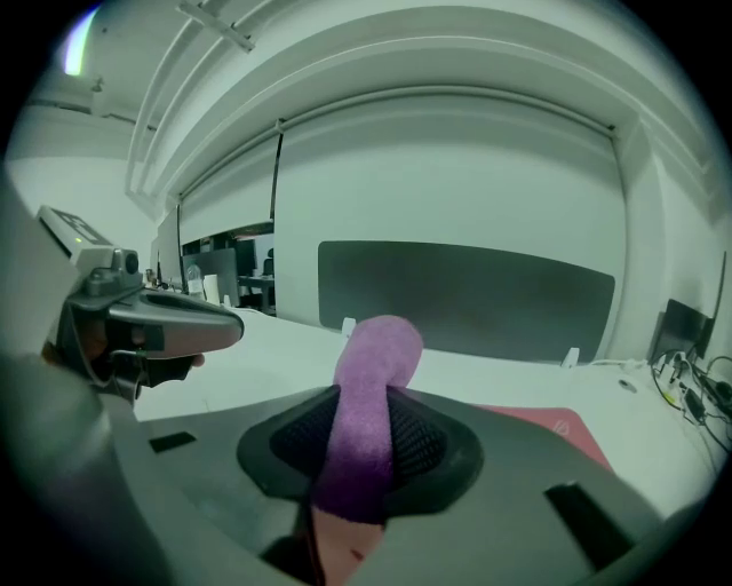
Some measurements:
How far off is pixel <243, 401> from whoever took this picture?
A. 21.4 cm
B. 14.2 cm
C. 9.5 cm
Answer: A
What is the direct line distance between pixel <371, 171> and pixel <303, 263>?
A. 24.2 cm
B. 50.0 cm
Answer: B
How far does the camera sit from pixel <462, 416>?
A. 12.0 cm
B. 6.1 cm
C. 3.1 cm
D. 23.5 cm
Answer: B
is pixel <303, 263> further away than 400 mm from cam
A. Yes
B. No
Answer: A
